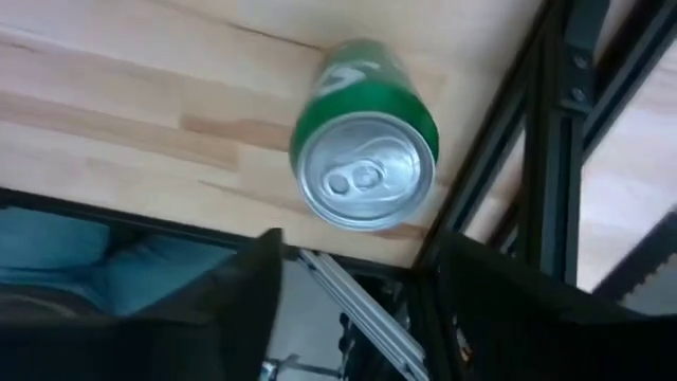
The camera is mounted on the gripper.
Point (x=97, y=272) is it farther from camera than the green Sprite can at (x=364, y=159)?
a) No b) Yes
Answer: b) Yes
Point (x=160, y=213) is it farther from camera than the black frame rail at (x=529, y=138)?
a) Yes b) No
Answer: a) Yes
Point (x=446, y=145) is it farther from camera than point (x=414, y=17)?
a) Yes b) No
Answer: a) Yes
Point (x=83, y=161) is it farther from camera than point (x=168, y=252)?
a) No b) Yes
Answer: a) No
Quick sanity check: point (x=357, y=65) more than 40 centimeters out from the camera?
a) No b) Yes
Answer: a) No
